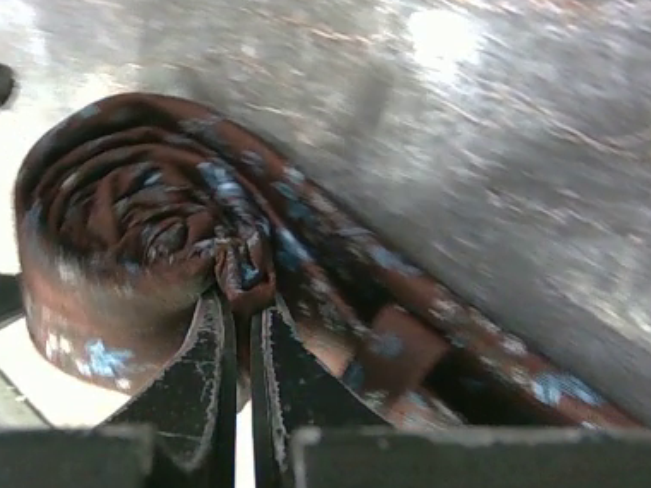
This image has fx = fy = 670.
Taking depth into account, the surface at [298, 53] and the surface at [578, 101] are 0.052 m apart.
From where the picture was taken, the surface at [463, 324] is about 0.131 m away.
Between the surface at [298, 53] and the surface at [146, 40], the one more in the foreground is the surface at [298, 53].
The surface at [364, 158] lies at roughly 0.132 m from the camera.
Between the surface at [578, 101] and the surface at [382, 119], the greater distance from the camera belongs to the surface at [382, 119].
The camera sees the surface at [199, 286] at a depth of 0.130 m.
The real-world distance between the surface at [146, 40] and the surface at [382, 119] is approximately 0.064 m.
